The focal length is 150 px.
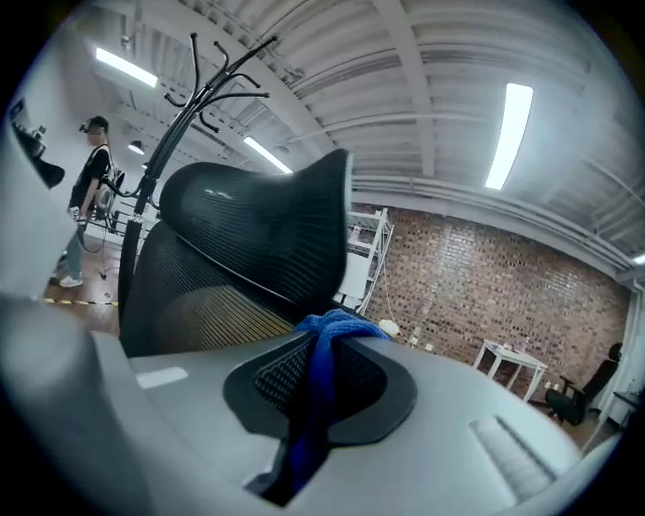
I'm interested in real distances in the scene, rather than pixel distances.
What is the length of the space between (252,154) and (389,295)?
424.9cm

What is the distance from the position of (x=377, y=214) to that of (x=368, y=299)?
1396 mm

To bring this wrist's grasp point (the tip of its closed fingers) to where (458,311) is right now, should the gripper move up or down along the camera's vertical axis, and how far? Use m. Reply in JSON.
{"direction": "down", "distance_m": 0.780}

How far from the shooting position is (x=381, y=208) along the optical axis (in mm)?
2753

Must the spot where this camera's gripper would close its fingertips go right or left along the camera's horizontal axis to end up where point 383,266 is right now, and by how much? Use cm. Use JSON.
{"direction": "right", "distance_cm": 99.0}

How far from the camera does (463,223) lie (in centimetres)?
189.5

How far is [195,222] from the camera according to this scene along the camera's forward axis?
18.8 cm

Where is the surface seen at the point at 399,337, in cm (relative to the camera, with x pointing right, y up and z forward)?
(116.0, -130.0, 207.8)

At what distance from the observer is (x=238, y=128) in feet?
8.100

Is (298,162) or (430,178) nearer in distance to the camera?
(430,178)

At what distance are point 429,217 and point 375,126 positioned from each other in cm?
165.7

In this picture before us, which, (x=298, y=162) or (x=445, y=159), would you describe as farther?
(x=298, y=162)

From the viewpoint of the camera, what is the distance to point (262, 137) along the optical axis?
2.687 metres

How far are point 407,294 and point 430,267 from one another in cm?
55.6

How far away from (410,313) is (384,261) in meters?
0.949

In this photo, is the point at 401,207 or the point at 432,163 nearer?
the point at 432,163

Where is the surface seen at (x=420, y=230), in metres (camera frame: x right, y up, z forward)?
(1.573, 0.399, 2.262)

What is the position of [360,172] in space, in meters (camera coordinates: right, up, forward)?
(0.743, 1.751, 2.991)

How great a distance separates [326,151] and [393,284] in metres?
2.504

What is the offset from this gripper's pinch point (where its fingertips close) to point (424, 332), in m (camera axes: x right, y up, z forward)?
(1.494, -1.114, 1.791)

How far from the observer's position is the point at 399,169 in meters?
2.406

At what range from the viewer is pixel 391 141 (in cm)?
187.4

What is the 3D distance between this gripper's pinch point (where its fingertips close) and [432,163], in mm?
2462

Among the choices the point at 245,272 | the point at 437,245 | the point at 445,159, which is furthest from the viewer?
the point at 437,245

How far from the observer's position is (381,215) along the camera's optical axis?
6.743 feet

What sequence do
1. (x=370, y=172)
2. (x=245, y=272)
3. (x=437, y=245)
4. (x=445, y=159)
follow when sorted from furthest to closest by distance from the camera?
(x=370, y=172) → (x=437, y=245) → (x=445, y=159) → (x=245, y=272)

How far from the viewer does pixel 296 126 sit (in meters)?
1.781
